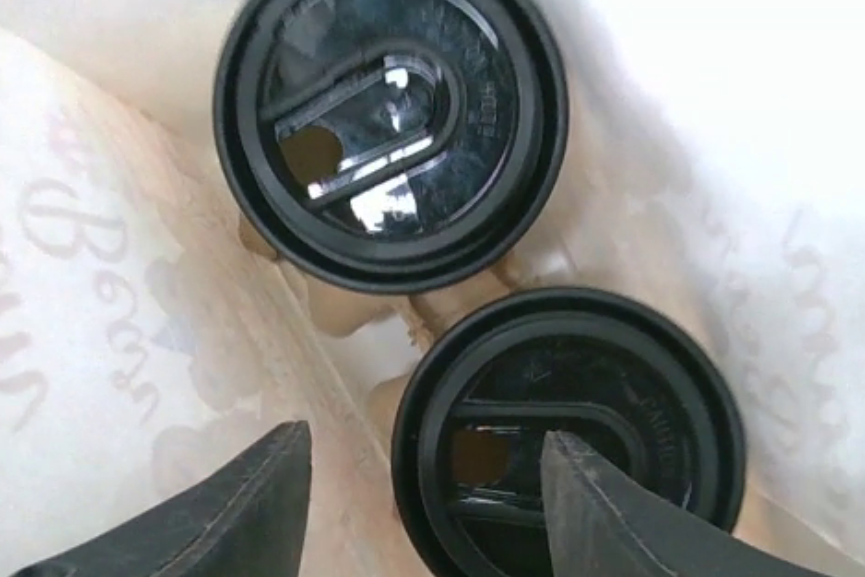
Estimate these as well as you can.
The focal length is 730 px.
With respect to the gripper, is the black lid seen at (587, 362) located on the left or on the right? Right.
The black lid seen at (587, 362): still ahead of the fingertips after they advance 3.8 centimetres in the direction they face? No.
